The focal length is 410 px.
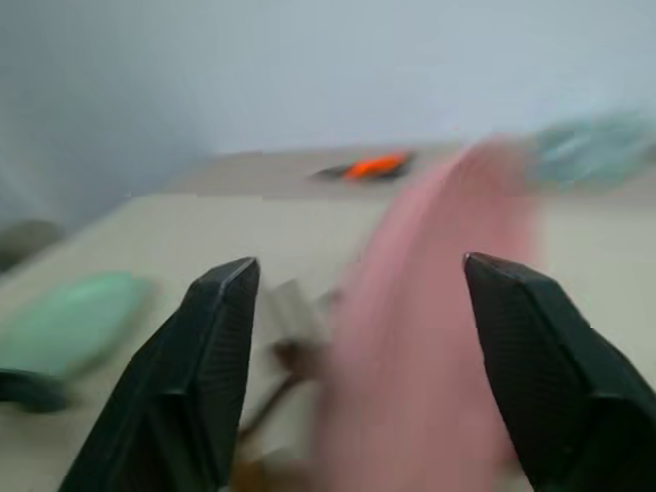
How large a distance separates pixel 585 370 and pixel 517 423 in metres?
0.020

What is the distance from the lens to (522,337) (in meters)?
0.072

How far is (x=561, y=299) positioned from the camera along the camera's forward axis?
0.071m

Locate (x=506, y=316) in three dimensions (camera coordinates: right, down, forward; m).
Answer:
(0.036, 0.014, 0.079)

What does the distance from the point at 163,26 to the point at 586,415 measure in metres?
0.936

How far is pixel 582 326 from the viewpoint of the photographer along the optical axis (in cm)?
6.6

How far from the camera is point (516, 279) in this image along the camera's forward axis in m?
0.076

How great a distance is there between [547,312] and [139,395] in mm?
67

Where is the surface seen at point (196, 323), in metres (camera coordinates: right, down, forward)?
(-0.021, 0.013, 0.068)

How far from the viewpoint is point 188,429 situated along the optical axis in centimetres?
6.2

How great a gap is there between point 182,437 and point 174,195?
82.7 cm

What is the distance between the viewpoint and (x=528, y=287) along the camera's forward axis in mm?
73

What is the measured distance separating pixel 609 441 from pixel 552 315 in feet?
0.064

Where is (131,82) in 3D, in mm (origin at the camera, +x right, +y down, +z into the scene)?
(-415, -355, 871)

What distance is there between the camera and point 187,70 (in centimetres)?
82.7

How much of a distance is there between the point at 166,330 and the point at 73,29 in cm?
102.4

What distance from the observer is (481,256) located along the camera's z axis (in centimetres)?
9.5

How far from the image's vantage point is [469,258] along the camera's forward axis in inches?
3.90
